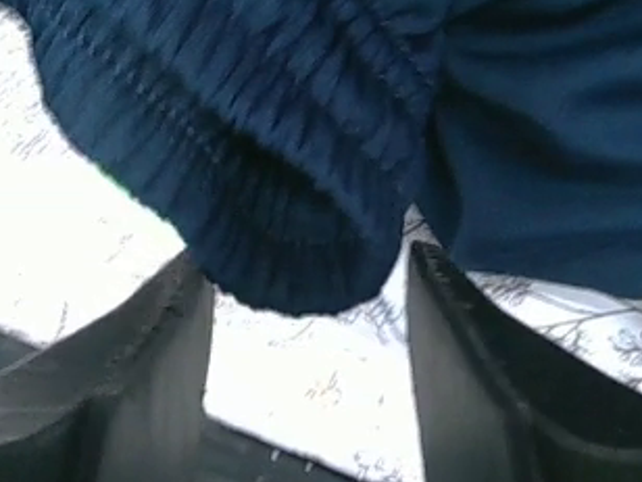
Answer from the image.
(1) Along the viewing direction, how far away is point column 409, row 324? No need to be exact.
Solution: around 5in
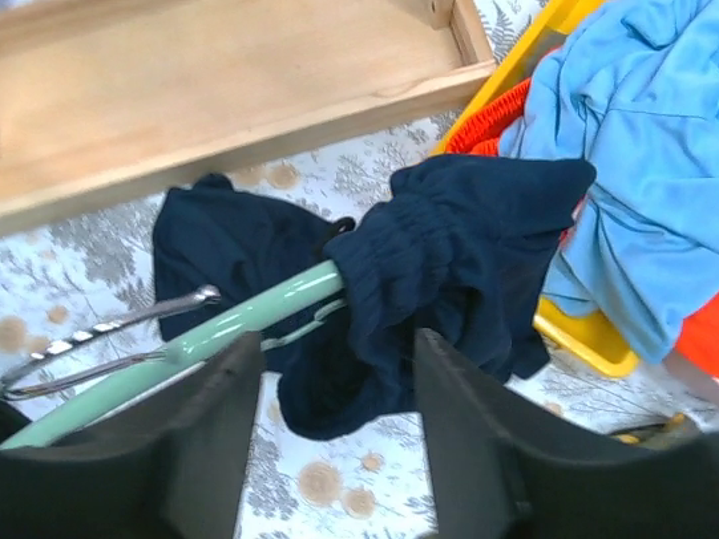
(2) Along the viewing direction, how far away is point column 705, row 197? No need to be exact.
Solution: around 16in
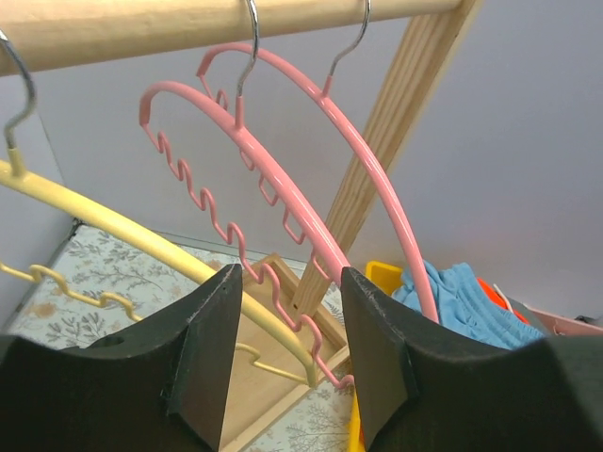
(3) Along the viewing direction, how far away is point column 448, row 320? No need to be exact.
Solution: around 24in
